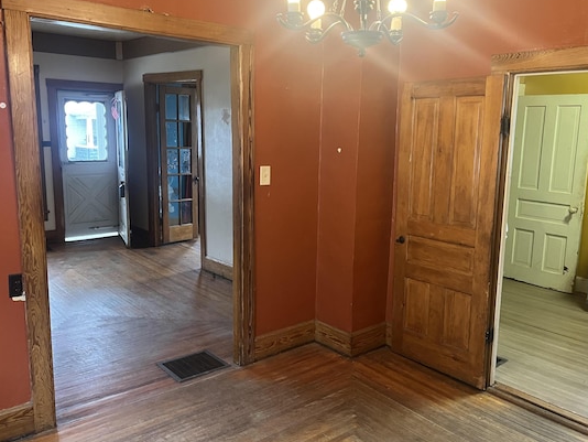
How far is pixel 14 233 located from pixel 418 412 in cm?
246

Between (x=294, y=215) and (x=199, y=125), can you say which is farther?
(x=199, y=125)

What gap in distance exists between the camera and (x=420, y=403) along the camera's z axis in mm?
3128

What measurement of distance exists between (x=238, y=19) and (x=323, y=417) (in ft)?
8.18

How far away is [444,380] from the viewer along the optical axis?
342cm

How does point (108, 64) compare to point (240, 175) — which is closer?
point (240, 175)

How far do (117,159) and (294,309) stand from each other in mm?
4723

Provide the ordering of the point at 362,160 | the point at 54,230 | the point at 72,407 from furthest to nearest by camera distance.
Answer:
the point at 54,230 > the point at 362,160 > the point at 72,407

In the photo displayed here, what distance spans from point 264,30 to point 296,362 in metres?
2.32

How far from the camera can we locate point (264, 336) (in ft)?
12.1

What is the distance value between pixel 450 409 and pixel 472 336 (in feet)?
1.64

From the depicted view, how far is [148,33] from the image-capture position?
2846 millimetres

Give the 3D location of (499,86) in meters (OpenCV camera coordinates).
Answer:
(1.21, -0.79, 3.00)

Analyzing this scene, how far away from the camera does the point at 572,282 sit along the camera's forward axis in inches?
205

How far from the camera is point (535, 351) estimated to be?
12.8 feet

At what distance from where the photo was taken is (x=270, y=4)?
3.33 metres

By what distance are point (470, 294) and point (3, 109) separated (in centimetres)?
290

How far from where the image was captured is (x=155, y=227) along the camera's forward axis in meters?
6.82

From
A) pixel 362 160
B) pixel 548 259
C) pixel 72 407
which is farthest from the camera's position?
pixel 548 259

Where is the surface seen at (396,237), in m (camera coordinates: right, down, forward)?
(0.75, 0.12, 3.69)

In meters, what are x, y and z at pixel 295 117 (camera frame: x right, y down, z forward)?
(0.01, -0.74, 3.59)

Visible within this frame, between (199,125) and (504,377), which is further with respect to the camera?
(199,125)

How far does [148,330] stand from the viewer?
416cm
